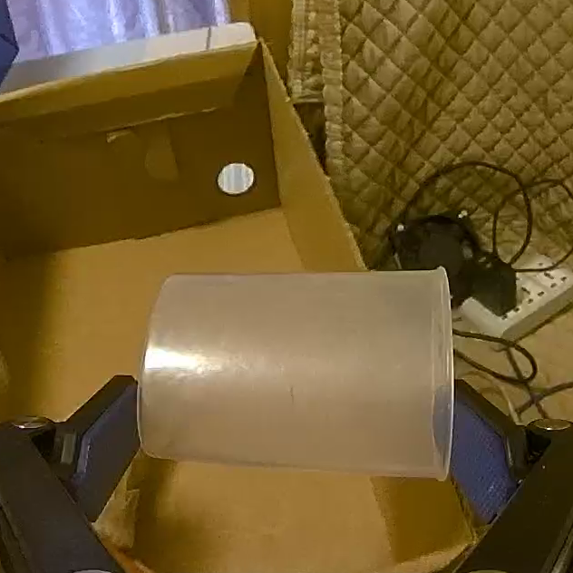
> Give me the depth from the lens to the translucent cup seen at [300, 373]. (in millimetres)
128
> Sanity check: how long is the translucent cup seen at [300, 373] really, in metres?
0.062
